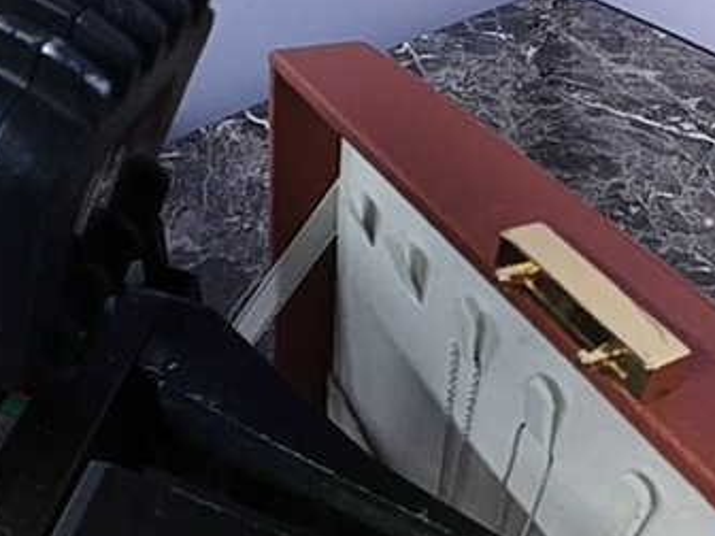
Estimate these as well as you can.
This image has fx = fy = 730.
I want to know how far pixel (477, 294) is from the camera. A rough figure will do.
About 15 cm.
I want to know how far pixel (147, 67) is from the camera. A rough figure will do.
About 7 cm.
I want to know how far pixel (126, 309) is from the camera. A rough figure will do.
About 13 cm.
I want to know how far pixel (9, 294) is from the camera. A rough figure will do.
About 7 cm.
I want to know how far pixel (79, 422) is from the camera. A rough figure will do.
About 11 cm.
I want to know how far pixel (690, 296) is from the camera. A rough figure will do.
About 10 cm.
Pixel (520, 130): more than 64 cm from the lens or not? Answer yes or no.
No
